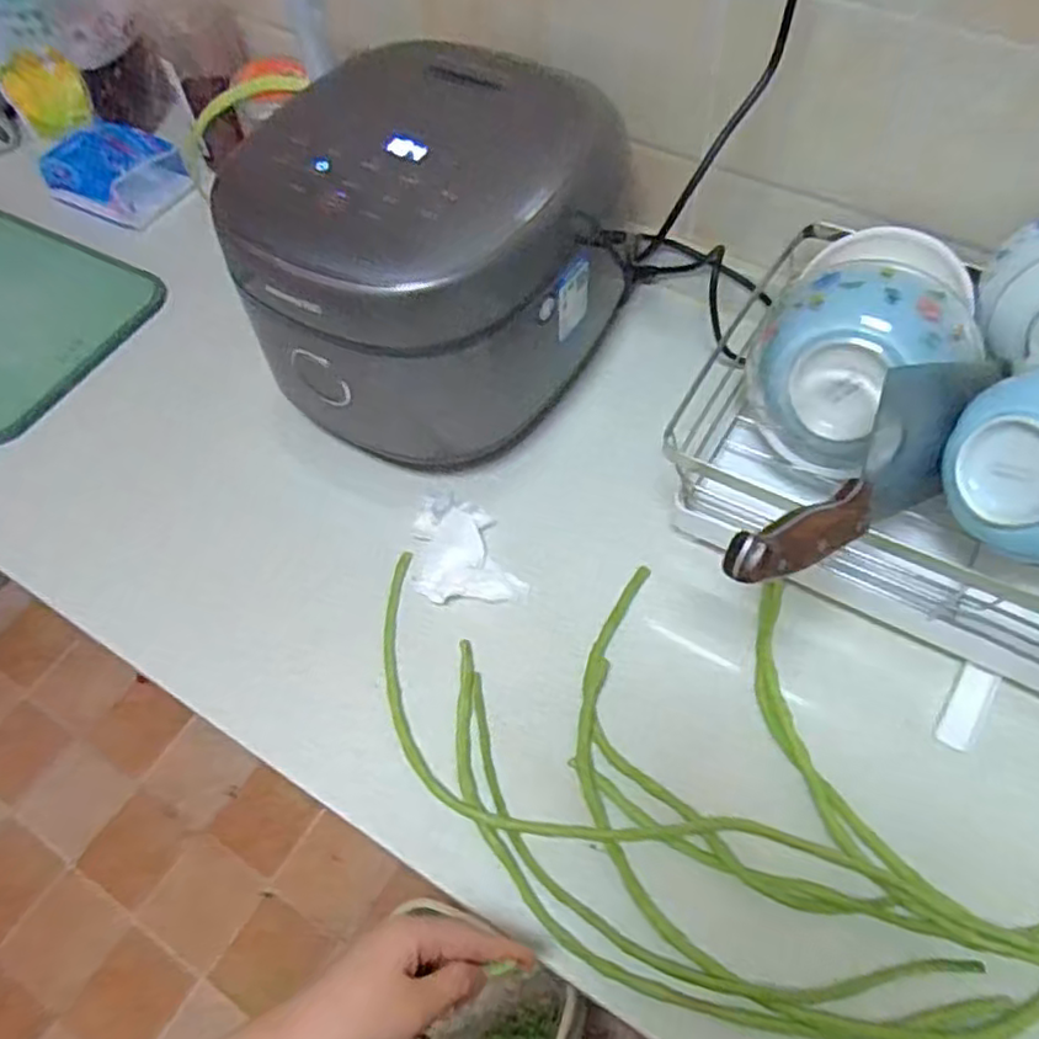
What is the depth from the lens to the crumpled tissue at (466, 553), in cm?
63.9
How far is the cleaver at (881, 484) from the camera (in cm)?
46.1
